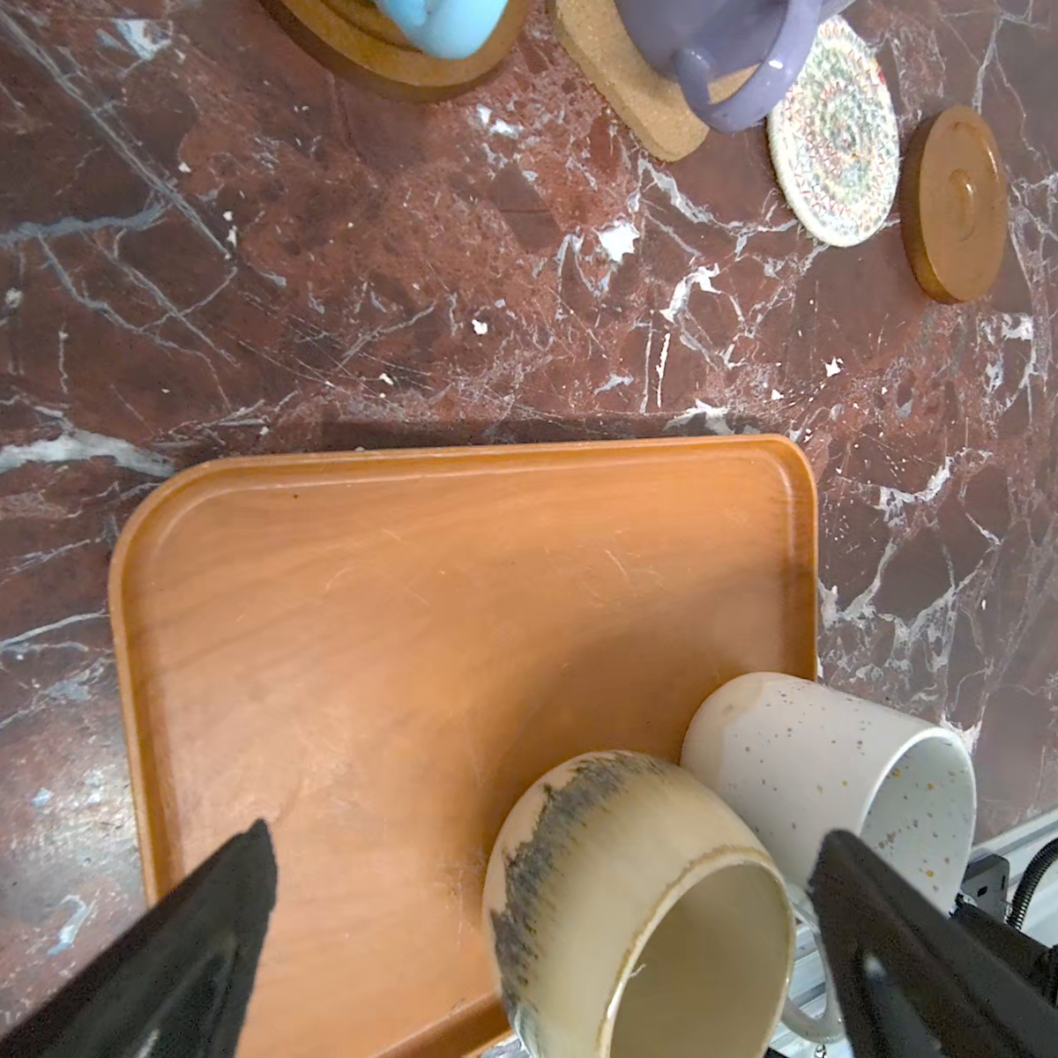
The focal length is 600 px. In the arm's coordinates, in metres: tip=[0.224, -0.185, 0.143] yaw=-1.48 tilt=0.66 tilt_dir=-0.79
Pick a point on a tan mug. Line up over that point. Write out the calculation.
Tan mug: at (642, 938)
Going straight down, the gripper lands at: (338, 659)
Gap right in the picture ≈ 0.061 m
Gap up in the picture ≈ -0.061 m
Picture right, in the arm's axes = (cos(yaw), sin(yaw)) = (cos(-1.48), sin(-1.48)) = (0.091, -0.996)
Picture up, in the arm's axes = (-sin(yaw), cos(yaw)) = (0.996, 0.091)
Move = gap right · picture right + gap up · picture up = 0.061 · (0.091, -0.996) + (-0.061) · (0.996, 0.091) = (-0.055, -0.066) m
Target = tip + move = (0.224, -0.185) + (-0.055, -0.066) = (0.169, -0.251) m
Distance to move = √((-0.055)² + (-0.066)²) = 0.086 m
Already lined up (within 0.02 m)? 0.086 ≥ 0.02, so no
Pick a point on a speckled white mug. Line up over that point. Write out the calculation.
Speckled white mug: at (818, 762)
Going straight down, the gripper lands at: (338, 659)
Gap right in the picture ≈ 0.160 m
Gap up in the picture ≈ -0.042 m
Picture right, in the arm's axes = (cos(yaw), sin(yaw)) = (cos(-1.48), sin(-1.48)) = (0.091, -0.996)
Picture up, in the arm's axes = (-sin(yaw), cos(yaw)) = (0.996, 0.091)
Move = gap right · picture right + gap up · picture up = 0.160 · (0.091, -0.996) + (-0.042) · (0.996, 0.091) = (-0.027, -0.163) m
Target = tip + move = (0.224, -0.185) + (-0.027, -0.163) = (0.197, -0.348) m
Distance to move = √((-0.027)² + (-0.163)²) = 0.165 m
Already lined up (within 0.02 m)? 0.165 ≥ 0.02, so no
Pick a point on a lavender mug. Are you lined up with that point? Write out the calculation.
Lavender mug: at (700, 41)
Going straight down, the gripper lands at: (338, 659)
Gap right in the picture ≈ 0.129 m
Gap up in the picture ≈ 0.215 m
Picture right, in the arm's axes = (cos(yaw), sin(yaw)) = (cos(-1.48), sin(-1.48)) = (0.091, -0.996)
Picture up, in the arm's axes = (-sin(yaw), cos(yaw)) = (0.996, 0.091)
Move = gap right · picture right + gap up · picture up = 0.129 · (0.091, -0.996) + 0.215 · (0.996, 0.091) = (0.226, -0.109) m
Target = tip + move = (0.224, -0.185) + (0.226, -0.109) = (0.450, -0.294) m
Distance to move = √(0.226² + (-0.109)²) = 0.251 m
Lined up (within 0.02 m)? 0.251 ≥ 0.02, so no
